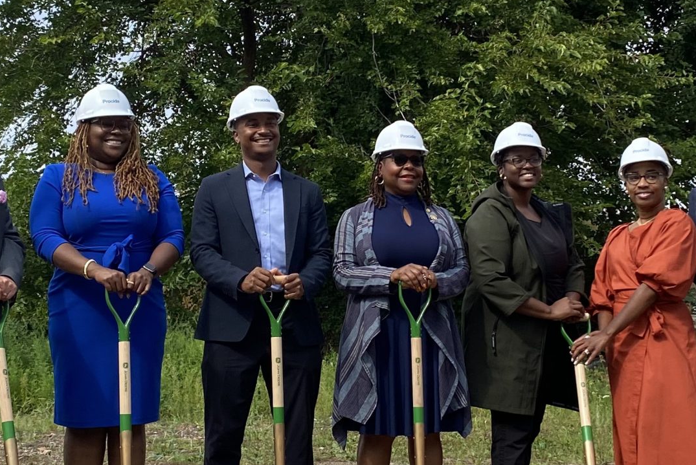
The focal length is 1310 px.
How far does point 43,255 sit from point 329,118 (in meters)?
11.5

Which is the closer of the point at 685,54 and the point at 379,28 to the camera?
the point at 379,28

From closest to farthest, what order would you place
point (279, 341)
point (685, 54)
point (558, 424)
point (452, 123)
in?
point (279, 341) → point (558, 424) → point (452, 123) → point (685, 54)

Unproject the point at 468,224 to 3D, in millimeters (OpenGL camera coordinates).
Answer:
(574, 42, -6231)

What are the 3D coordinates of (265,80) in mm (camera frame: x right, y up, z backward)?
(-1069, 1979, -16873)

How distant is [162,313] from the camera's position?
5.99 m

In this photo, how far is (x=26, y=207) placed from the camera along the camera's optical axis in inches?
683

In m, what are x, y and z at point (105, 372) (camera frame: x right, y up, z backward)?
(-1.05, -0.60, -5.73)

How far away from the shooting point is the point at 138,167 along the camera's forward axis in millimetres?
5936

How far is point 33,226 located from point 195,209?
0.76 meters

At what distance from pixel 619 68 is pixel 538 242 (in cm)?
1141

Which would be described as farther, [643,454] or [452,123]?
[452,123]

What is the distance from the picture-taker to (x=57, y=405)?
5.82m

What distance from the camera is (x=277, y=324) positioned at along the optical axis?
582cm

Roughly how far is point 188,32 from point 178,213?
11.4m

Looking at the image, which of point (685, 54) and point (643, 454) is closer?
point (643, 454)

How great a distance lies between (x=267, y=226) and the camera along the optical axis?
6154 mm

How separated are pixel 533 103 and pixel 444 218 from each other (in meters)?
10.3

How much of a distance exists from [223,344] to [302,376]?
0.39 m

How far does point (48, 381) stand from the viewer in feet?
42.2

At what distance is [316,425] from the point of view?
11.5m

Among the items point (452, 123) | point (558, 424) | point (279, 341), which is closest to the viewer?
point (279, 341)

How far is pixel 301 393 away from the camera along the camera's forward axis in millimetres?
6042
